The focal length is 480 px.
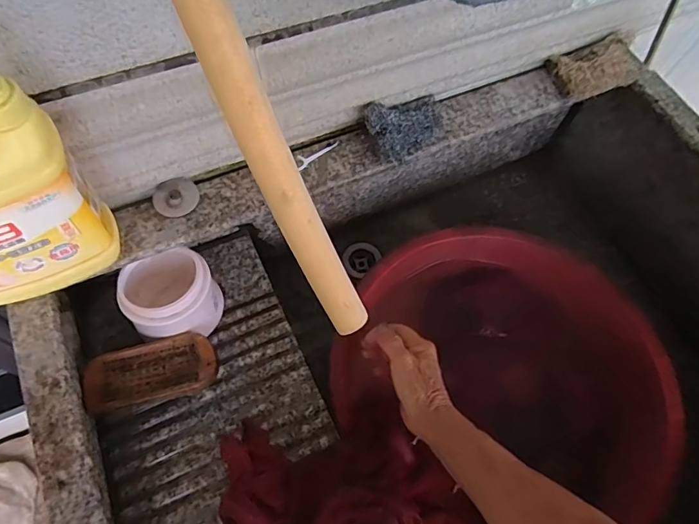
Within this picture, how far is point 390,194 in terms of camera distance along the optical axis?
0.704m

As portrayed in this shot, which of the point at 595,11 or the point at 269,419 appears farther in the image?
the point at 595,11

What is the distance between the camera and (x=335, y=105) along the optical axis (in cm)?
50.3

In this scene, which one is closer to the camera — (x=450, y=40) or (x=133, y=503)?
(x=133, y=503)

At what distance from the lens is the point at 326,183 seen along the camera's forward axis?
52.4 centimetres

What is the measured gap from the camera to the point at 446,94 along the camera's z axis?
22.98 inches

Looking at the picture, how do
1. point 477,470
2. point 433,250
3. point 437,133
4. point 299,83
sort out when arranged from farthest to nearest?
point 433,250, point 437,133, point 299,83, point 477,470

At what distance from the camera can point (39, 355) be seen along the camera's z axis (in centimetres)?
41.8

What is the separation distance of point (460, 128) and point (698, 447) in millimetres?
590

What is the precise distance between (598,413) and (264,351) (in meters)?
0.388

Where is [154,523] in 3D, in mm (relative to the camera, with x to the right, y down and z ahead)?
(-179, 239, 427)

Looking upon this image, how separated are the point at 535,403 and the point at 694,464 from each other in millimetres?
341

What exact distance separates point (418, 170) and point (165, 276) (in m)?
0.373

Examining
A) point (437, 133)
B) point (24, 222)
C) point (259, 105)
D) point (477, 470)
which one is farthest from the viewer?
point (437, 133)

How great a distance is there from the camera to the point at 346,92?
0.494 m

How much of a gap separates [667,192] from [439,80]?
13.77 inches

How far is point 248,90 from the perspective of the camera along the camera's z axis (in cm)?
20.9

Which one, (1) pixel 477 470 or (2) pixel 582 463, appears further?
(2) pixel 582 463

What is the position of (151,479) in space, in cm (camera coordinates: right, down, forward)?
(-19.1, 20.9, 45.0)

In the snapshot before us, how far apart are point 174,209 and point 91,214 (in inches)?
4.07

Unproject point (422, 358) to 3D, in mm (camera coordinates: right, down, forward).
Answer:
(70, 94, 469)

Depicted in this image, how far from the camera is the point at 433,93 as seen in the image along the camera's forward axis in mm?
555

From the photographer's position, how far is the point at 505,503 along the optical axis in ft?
1.229
